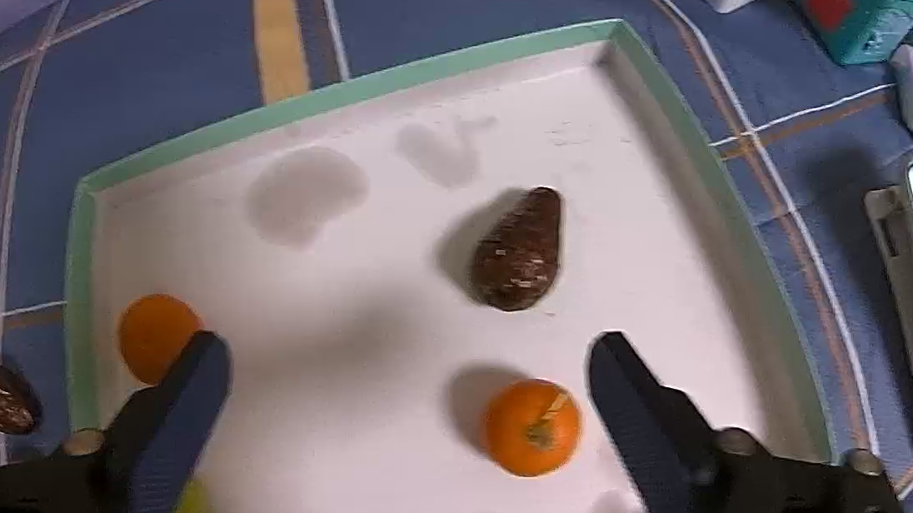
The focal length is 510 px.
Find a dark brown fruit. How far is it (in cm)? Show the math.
Pixel: (516, 261)
Edge pixels: (496, 225), (554, 277)
Apparent size = √((554 − 496)² + (277 − 225)²) = 78 px
Physical size ≈ 3.0 cm
Distance from the camera = focal length × physical size ÷ apparent size = 510 × 3.0 ÷ 78 = 19.6 cm
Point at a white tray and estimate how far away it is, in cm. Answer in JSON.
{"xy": [321, 223], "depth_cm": 22.9}
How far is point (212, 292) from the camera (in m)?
0.220
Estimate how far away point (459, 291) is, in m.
0.208
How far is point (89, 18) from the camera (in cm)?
33.3
